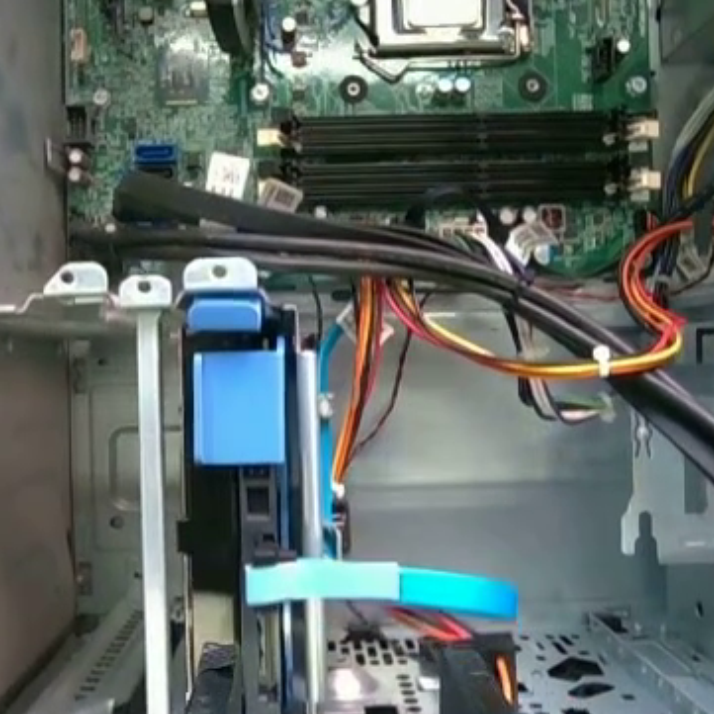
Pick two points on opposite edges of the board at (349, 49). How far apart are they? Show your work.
Real span: about 24.4 cm
Edges: (65, 54), (646, 44)
Span in pixels = sqrt((646 - 65)^2 + (54 - 44)^2) = 581 px
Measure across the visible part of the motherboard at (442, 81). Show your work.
Real span: about 24.5 cm
Edges: (66, 81), (651, 81)
Span in pixels = 651 - 66 = 585 px
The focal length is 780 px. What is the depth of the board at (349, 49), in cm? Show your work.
Distance from the camera = focal length * real span / span in pixels = 780 * 24.4 / 581 = 32.8 cm
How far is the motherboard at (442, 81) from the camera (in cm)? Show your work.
Distance from the camera = focal length * real span / span in pixels = 780 * 24.5 / 585 = 32.7 cm
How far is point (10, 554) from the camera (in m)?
0.256
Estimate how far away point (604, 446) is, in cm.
34.2
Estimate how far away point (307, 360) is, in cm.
19.5
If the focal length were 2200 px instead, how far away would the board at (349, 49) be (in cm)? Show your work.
Distance from the camera = focal length * real span / span in pixels = 2200 * 24.4 / 581 = 92.4 cm
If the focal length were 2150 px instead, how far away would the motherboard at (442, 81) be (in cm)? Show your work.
Distance from the camera = focal length * real span / span in pixels = 2150 * 24.5 / 585 = 90.0 cm
